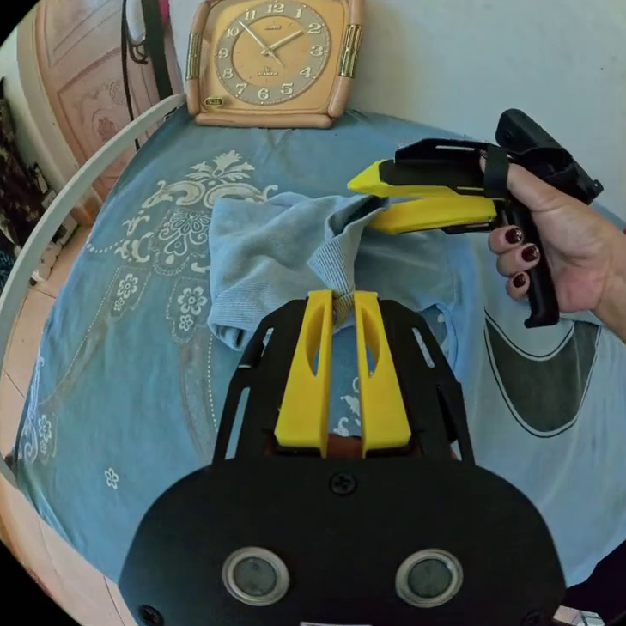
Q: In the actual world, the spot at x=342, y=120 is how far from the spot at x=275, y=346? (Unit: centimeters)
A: They're about 67.6 centimeters apart.
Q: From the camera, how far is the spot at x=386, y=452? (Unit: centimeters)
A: Roughly 6.1 centimeters from the viewpoint.
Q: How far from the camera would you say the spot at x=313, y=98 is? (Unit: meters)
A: 0.455 meters.
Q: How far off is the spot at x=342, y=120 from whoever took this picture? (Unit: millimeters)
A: Maybe 512 millimeters.
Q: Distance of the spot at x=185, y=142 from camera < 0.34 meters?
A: No.
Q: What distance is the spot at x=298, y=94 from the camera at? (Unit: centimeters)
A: It's 45.4 centimeters away.
